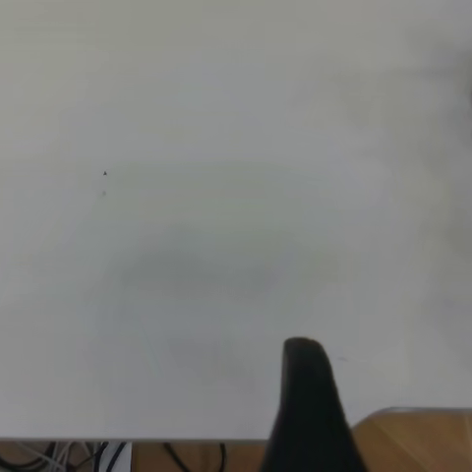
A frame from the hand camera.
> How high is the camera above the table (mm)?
469
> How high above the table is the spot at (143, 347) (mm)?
0
